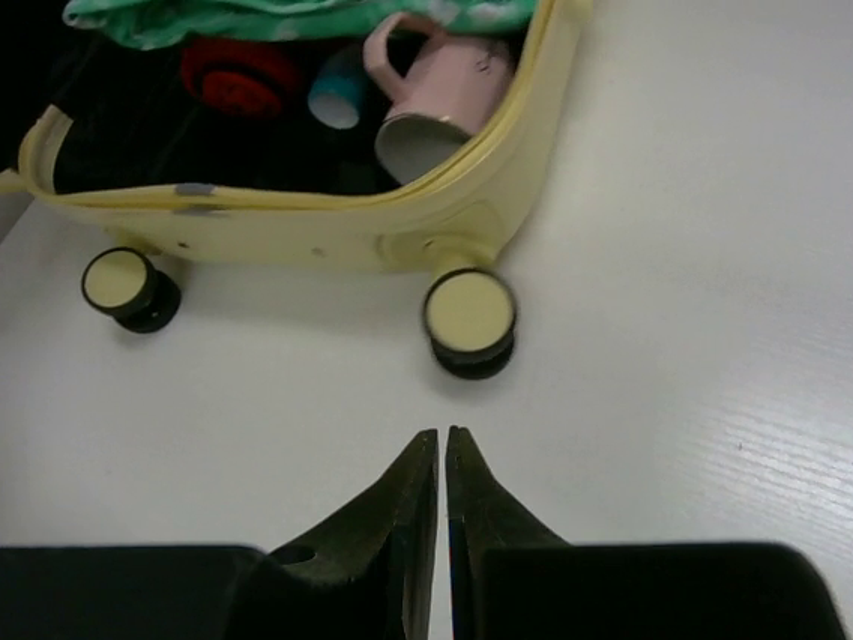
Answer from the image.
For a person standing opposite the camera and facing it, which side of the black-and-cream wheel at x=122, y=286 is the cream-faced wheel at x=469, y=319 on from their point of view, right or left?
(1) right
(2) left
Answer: (2) left
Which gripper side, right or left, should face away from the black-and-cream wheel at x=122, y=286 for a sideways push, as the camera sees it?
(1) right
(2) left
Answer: (1) right
